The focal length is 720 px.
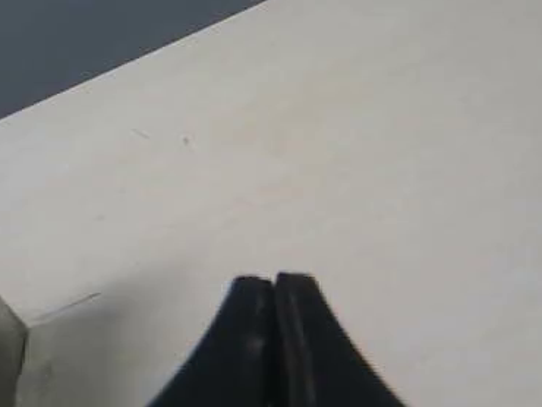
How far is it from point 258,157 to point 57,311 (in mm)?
155

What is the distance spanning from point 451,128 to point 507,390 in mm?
173

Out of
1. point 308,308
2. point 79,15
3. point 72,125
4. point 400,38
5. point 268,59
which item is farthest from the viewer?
point 79,15

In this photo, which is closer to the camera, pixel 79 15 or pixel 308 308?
pixel 308 308

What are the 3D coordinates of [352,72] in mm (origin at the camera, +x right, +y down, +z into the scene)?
(58, -93, 507)

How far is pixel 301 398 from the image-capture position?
0.083 metres

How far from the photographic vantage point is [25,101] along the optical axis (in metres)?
1.002

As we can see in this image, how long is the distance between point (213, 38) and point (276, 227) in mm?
277

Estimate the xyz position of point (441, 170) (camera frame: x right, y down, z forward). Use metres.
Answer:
(0.094, -0.018, 0.397)

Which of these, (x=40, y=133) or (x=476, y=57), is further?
(x=40, y=133)

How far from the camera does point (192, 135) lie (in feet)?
1.739

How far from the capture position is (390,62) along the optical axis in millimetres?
497

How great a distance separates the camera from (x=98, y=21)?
936 millimetres

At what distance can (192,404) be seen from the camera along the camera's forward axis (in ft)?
0.265

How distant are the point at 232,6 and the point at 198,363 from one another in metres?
0.897

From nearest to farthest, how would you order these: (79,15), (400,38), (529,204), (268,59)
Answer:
(529,204) < (400,38) < (268,59) < (79,15)

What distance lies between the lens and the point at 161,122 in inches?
22.14

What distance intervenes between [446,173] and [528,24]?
0.469 ft

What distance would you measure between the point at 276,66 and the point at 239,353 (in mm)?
481

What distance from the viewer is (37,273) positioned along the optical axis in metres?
0.480

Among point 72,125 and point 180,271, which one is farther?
point 72,125

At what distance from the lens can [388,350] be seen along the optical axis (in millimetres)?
329

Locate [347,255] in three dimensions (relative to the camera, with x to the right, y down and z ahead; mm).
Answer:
(40, 27, 379)
